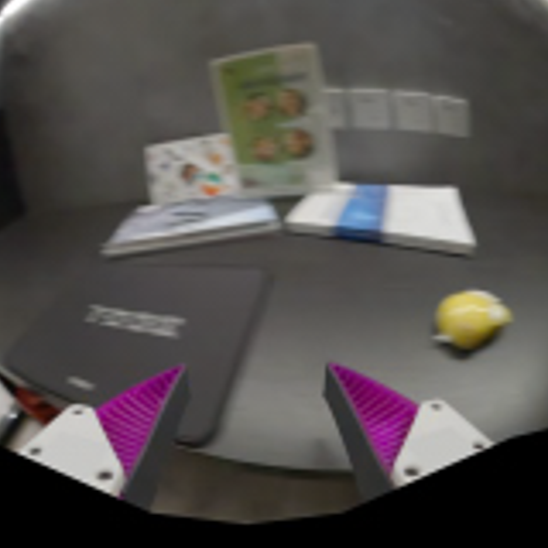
The green-and-white leaflet at (272, 118) sits 54 centimetres from the camera.
The white-and-blue book at (385, 214) sits 47 centimetres from the camera.
The small rounded yellow-green mouse at (474, 316) sits 23 centimetres from the camera.
The grey table at (378, 299) sits 33 centimetres from the camera.
The spot at pixel (176, 385) sits 13 centimetres from the camera.
The dark grey flat mat at (111, 333) sits 30 centimetres from the camera.
